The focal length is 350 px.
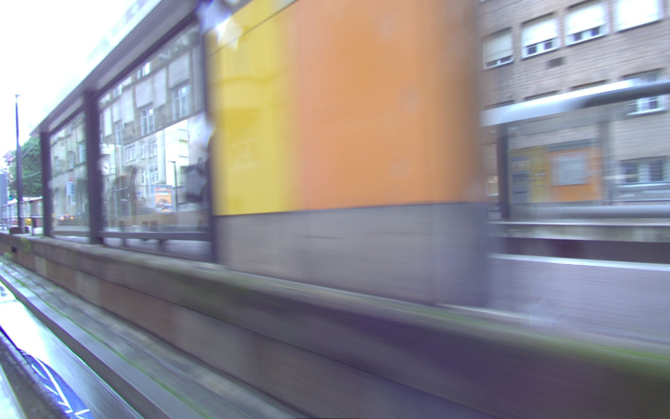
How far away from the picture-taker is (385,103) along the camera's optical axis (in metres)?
1.85

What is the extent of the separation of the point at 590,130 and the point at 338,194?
1.24 metres

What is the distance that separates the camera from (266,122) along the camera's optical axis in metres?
2.32

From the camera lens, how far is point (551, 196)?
56.0 inches

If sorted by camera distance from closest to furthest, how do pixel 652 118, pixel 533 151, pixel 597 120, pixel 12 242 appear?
pixel 652 118 < pixel 597 120 < pixel 533 151 < pixel 12 242

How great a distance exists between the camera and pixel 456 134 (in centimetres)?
162

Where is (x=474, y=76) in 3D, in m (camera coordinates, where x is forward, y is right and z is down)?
(1.50, 0.62, -0.55)

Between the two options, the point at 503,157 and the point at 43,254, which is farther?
the point at 43,254

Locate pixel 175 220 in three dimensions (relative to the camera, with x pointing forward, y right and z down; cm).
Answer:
(392, -174, 13)

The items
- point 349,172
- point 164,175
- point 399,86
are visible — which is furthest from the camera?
point 164,175

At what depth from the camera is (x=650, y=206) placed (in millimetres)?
1238

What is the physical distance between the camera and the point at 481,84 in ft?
4.96

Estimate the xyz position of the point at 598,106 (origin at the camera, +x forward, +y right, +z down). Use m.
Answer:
(1.29, 0.99, -0.36)

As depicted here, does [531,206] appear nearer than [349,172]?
Yes

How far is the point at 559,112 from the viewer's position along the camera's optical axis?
4.50ft

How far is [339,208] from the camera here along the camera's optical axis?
2.09 m

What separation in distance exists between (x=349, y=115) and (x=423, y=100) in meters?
0.39

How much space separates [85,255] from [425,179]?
5217mm

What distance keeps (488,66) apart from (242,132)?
71.1 inches

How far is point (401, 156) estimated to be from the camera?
182 centimetres

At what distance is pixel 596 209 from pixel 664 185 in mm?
209

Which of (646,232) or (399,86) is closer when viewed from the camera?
(646,232)

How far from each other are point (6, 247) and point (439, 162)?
13566 mm
